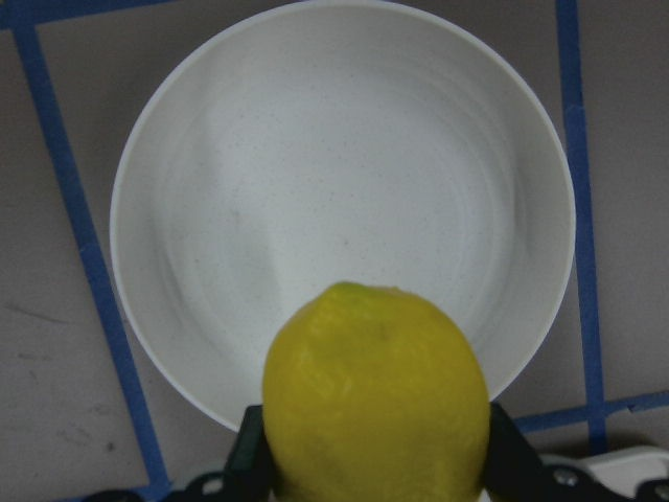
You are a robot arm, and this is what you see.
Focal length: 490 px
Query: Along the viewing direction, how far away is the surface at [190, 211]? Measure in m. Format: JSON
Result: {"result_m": 0.218}
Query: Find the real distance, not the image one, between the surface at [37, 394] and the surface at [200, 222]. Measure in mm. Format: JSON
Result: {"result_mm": 124}
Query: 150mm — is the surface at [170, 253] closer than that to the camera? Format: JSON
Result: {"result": false}
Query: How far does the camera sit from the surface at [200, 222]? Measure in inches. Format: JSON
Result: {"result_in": 8.7}
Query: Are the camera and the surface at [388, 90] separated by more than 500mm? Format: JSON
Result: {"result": false}
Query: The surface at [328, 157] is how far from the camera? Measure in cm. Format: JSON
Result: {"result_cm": 21.9}
